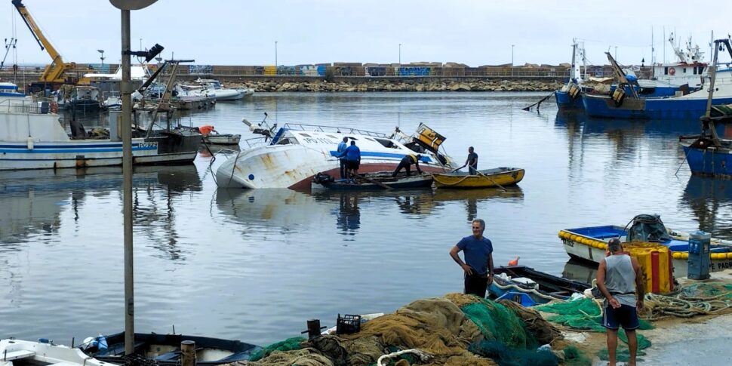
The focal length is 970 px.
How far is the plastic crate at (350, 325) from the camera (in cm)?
1069.5
